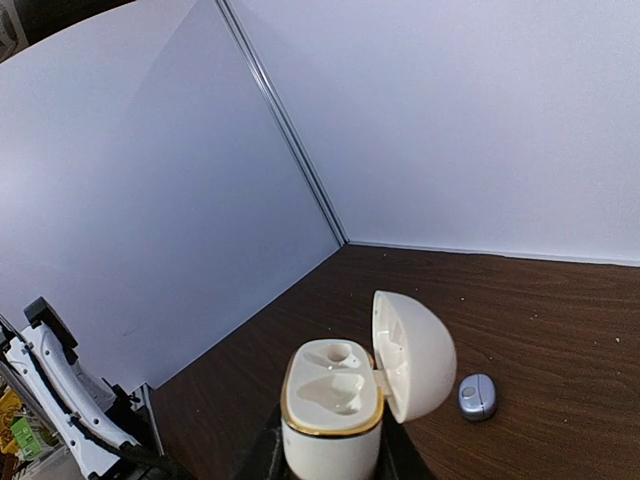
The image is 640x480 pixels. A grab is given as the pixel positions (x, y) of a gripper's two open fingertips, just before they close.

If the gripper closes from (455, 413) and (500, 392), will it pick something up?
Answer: Yes

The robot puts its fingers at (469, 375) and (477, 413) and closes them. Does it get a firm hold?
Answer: No

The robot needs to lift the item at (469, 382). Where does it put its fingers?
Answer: [[451, 410], [504, 394]]

